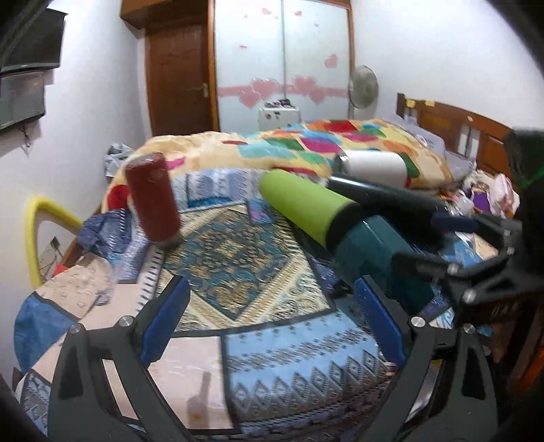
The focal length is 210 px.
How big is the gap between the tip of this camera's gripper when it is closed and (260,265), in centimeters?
10.6

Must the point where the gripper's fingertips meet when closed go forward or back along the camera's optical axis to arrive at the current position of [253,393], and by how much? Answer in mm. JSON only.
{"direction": "back", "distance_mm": 19}

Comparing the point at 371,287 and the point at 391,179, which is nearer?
the point at 371,287

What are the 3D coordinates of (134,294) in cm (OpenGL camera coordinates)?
(-15.8, -8.7, -19.0)

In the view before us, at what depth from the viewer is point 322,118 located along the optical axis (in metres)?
2.069

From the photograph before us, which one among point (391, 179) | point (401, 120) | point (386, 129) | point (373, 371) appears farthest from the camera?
point (401, 120)

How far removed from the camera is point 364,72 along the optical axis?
55.24 inches

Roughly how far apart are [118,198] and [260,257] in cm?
58.2

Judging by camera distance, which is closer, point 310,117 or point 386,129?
point 386,129

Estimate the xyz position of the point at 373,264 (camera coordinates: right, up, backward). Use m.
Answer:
(0.077, -0.034, -0.145)

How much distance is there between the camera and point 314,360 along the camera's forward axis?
0.133 meters

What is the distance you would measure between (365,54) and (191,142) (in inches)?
81.19

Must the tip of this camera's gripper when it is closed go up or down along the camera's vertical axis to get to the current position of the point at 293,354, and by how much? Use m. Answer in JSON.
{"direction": "down", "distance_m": 0.072}

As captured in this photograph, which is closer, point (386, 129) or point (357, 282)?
point (357, 282)

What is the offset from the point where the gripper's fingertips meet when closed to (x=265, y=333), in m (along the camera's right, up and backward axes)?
(-0.006, -0.062, -0.029)

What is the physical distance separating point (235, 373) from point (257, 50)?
2309mm

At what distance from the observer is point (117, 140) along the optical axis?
151.3 centimetres

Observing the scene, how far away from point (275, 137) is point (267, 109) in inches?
41.49

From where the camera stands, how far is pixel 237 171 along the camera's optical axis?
544 millimetres

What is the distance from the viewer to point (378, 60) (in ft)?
4.563

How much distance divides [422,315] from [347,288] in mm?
86

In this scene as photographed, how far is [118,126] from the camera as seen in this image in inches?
58.98

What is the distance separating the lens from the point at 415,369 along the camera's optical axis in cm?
4.0

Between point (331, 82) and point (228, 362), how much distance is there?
8.036 feet

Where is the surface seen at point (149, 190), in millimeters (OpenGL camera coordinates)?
(-145, 34, -213)

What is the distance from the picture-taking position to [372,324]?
0.273 feet

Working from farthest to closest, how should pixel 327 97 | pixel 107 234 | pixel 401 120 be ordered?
pixel 327 97 → pixel 401 120 → pixel 107 234
